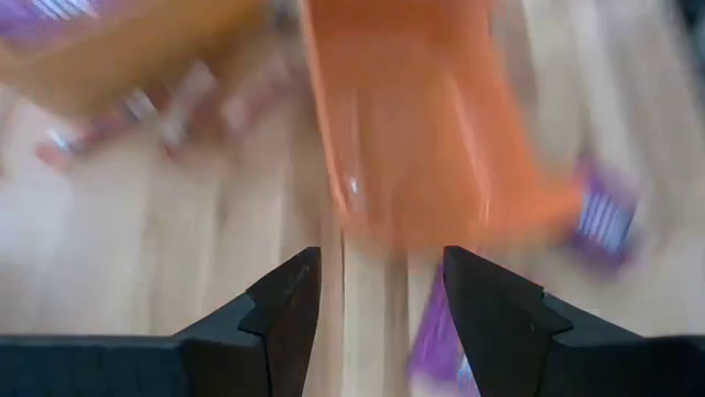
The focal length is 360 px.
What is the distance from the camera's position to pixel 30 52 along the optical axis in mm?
175

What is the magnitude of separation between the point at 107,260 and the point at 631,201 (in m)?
0.41

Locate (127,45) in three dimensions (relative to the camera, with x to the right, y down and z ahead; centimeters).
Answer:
(-13.8, -9.5, 21.4)

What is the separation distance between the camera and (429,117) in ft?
0.97

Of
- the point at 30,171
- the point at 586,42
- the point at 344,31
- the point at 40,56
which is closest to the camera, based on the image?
the point at 40,56

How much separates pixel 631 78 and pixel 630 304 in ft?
0.77

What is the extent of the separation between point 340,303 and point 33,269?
18.5 cm

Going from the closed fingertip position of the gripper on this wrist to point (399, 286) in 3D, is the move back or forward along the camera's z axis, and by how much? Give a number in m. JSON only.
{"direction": "forward", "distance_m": 0.139}

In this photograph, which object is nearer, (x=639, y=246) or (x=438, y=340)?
(x=438, y=340)

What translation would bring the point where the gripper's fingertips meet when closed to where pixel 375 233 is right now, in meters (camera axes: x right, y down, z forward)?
(0.004, 0.004, 0.147)

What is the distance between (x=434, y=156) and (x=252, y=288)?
232 mm

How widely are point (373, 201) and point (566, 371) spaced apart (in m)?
0.21

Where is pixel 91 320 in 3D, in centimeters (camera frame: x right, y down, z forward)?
(-15.4, 6.9, 20.6)

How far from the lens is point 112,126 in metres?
0.24

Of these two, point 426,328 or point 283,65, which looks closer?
point 426,328

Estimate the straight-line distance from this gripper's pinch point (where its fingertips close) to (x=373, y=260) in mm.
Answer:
143

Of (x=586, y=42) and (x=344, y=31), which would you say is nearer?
(x=344, y=31)

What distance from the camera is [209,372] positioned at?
40mm

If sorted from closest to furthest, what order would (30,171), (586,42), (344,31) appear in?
(30,171) < (344,31) < (586,42)

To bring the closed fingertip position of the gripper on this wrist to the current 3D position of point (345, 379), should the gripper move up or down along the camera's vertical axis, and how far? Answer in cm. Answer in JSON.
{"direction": "down", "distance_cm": 9.3}

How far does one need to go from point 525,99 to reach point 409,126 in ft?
0.41

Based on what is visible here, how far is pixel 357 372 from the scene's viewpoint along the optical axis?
22.6cm

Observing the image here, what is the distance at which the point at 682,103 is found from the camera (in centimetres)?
36.7

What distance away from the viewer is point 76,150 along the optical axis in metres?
0.23

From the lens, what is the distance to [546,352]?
0.196 ft

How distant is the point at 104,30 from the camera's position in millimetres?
194

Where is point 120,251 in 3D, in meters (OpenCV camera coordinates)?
(-0.146, 0.031, 0.221)
